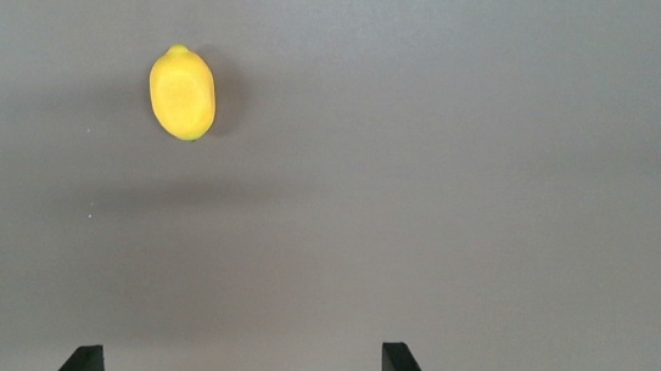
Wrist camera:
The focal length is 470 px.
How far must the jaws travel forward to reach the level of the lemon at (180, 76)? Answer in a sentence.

The remaining forward travel before the fingers are even with the lemon at (180, 76) is 28.2 cm.

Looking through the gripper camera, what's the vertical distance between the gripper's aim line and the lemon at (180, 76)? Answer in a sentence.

In the gripper's own frame, the lemon at (180, 76)'s up/down displacement from the approach line is 12.3 cm up.

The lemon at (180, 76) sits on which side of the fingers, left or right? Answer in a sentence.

Relative to the gripper, the lemon at (180, 76) is on the left.

